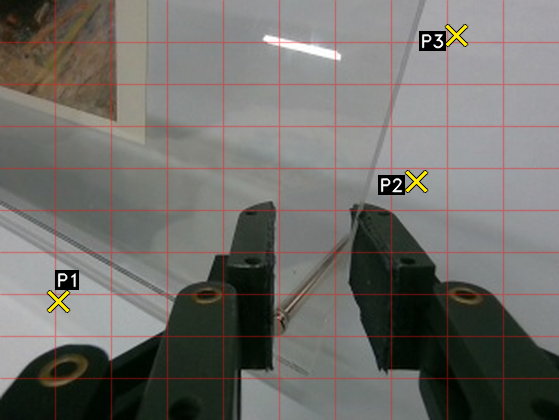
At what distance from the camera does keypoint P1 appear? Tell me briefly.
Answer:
Close to 6.4 inches.
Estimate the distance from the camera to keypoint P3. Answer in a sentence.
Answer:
Its depth is about 10.3 inches.
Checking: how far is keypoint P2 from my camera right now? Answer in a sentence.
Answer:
Keypoint P2 sits about 7.3 inches away.
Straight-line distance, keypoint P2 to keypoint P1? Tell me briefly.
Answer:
Estimated: 6.8 inches.
